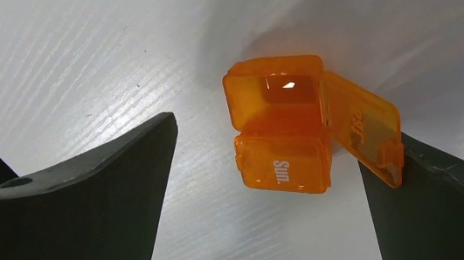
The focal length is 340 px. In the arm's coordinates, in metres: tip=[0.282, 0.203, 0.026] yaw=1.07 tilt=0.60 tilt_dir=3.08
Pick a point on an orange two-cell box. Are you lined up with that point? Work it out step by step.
Orange two-cell box: at (292, 106)
Going straight down, the gripper lands at: (263, 119)
Offset right in the picture ≈ 0.013 m
Offset up in the picture ≈ 0.011 m
Picture right, in the arm's axes = (cos(yaw), sin(yaw)) = (cos(1.07), sin(1.07)) = (0.480, 0.877)
Picture up, in the arm's axes = (-sin(yaw), cos(yaw)) = (-0.877, 0.480)
Move = offset right * picture right + offset up * picture up = 0.013 * (0.480, 0.877) + 0.011 * (-0.877, 0.480) = (-0.003, 0.017) m
Goal = tip + move = (0.282, 0.203) + (-0.003, 0.017) = (0.279, 0.220) m
Distance to move = sqrt((-0.003)^2 + 0.017^2) = 0.017 m
Lined up (within 0.02 m)? 0.017 < 0.02, so yes
